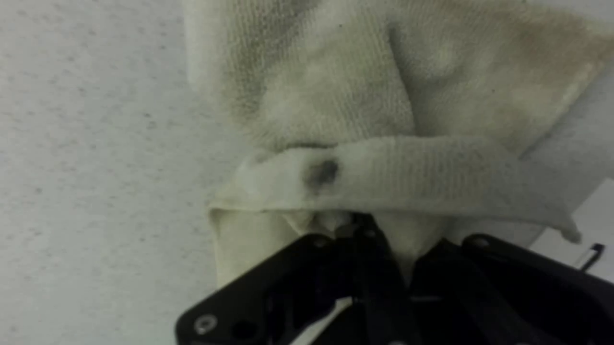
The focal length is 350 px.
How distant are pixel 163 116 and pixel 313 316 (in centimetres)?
11.0

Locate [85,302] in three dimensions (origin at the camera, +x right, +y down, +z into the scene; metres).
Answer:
(-0.136, 0.079, 0.215)

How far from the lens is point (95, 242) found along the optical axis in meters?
0.195

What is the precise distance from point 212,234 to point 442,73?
0.454 ft

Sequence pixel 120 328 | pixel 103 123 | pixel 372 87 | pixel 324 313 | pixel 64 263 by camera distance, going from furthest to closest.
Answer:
pixel 120 328
pixel 64 263
pixel 103 123
pixel 372 87
pixel 324 313

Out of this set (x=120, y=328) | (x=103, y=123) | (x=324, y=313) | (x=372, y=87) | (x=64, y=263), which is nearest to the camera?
(x=324, y=313)

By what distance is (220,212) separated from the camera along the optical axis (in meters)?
0.182

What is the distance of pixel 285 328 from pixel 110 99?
0.416 feet

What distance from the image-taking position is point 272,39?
141 mm

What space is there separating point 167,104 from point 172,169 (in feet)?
0.110

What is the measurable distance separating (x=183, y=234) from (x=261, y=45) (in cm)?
11.1

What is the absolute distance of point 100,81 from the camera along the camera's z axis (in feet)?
0.510

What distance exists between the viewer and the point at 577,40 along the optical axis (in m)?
0.140

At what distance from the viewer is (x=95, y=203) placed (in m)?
0.184

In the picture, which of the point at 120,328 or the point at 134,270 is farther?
the point at 120,328

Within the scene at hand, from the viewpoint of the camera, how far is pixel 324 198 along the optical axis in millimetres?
141

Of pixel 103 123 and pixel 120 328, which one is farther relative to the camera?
pixel 120 328

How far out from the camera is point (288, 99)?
5.92 inches

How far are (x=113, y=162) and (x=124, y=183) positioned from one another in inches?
0.49

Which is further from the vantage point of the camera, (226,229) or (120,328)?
(120,328)

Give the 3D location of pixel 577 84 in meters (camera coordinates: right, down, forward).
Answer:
(0.113, -0.038, 0.148)

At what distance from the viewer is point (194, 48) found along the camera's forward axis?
0.144m

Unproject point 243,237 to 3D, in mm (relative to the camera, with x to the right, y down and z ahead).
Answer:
(-32, 32, 175)
